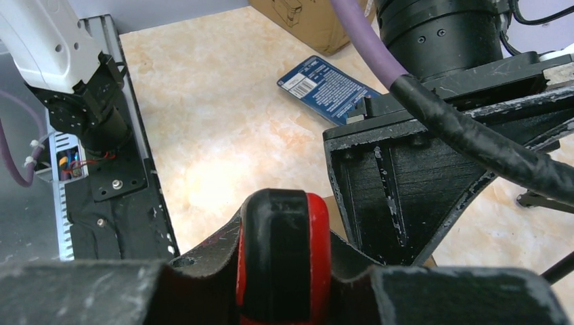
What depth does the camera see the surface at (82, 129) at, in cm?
Approximately 34.8cm.

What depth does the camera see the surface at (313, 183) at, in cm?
Approximately 43.2cm.

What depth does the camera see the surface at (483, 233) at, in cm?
Approximately 41.0cm.

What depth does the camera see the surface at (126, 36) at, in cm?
Approximately 56.3cm.

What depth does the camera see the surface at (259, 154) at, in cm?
Approximately 45.2cm.

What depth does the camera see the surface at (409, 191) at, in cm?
Approximately 12.5cm.

